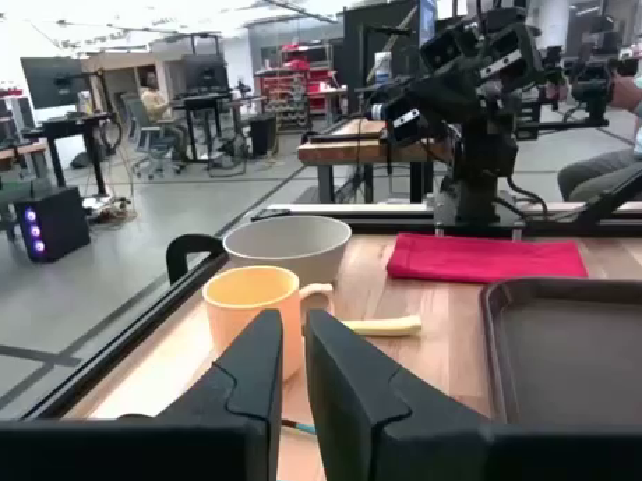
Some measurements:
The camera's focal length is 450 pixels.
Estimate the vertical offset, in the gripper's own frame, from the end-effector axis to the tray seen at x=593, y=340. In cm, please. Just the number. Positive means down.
15.7

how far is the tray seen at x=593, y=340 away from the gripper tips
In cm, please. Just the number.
42.5

